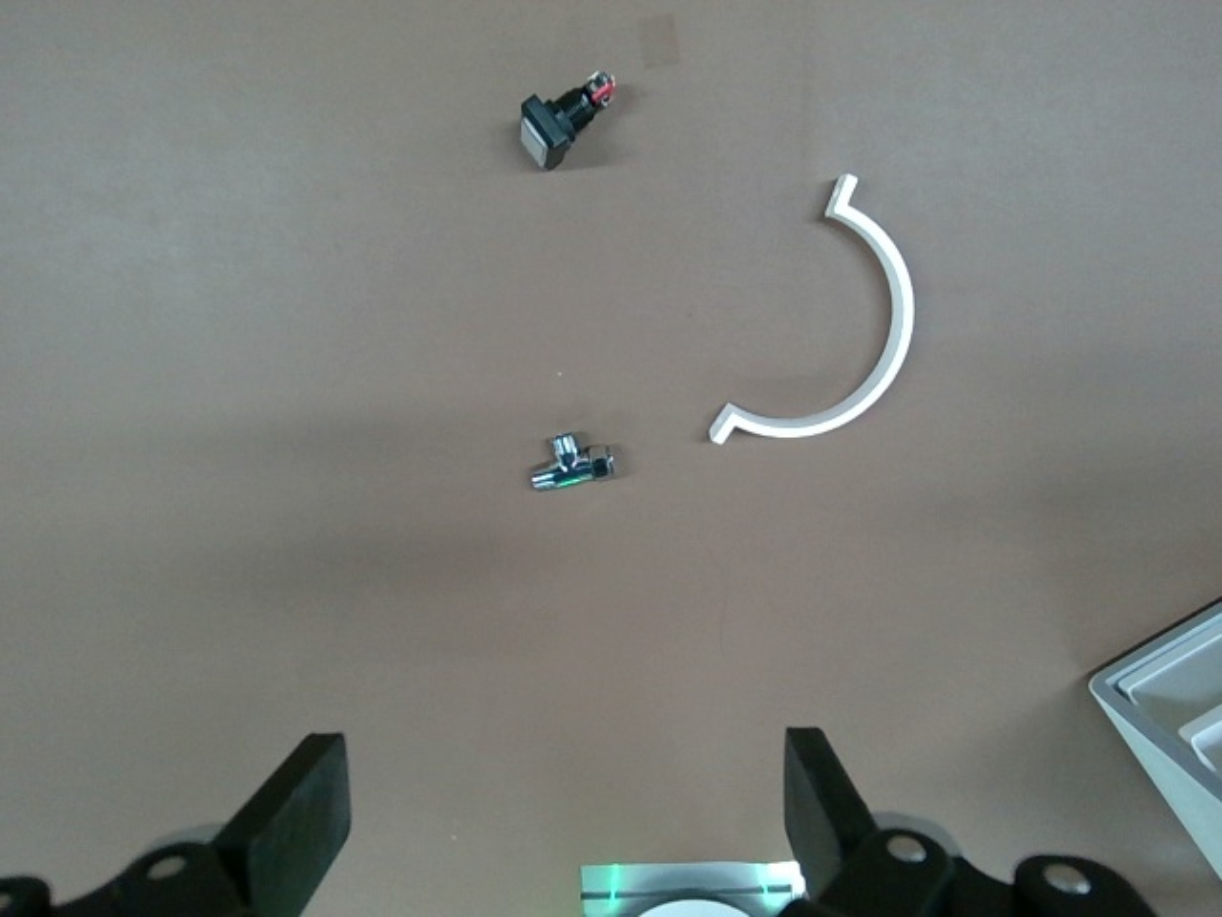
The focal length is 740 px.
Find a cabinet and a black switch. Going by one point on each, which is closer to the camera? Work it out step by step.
Cabinet: pixel (1173, 705), depth ≈ 54.3 cm
Black switch: pixel (558, 117), depth ≈ 44.5 cm
Compare the depths: 44.5 < 54.3
Closer: black switch
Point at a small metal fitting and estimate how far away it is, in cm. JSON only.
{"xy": [569, 467], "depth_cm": 53.1}
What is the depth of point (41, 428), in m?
0.545
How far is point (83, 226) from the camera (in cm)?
50.7
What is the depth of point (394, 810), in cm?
62.7
